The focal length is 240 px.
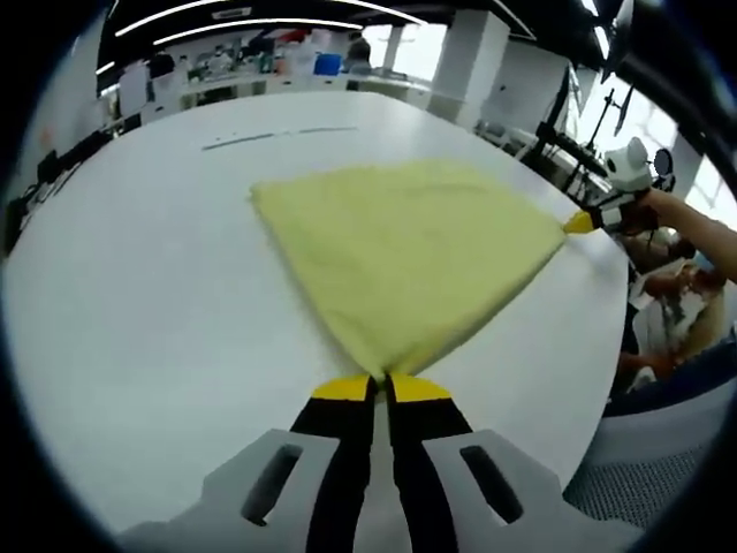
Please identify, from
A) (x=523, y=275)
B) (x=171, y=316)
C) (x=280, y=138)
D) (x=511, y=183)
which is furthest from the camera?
(x=511, y=183)

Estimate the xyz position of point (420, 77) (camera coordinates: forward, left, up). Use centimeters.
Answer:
(360.8, -83.6, 376.3)

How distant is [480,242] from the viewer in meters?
0.230

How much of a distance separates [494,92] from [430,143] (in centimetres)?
444.2

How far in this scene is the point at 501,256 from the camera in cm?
22.4

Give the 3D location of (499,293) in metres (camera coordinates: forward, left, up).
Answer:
(0.188, -0.102, -0.018)

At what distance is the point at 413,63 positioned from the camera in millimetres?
3612

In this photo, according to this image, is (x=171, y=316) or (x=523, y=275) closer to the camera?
(x=171, y=316)

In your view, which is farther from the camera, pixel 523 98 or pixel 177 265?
pixel 523 98

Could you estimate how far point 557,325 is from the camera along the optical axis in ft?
0.583

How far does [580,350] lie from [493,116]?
457.0cm

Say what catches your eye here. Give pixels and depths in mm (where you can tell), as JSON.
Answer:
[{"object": "bench", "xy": [138, 311]}, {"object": "yellow garment", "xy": [403, 248], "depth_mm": 196}]

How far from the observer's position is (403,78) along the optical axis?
3392mm

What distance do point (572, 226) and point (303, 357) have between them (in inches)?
15.72

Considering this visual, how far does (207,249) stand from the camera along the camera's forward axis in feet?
0.539

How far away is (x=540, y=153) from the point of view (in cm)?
65.2

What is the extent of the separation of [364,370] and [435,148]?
0.448 meters

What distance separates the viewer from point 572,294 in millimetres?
213
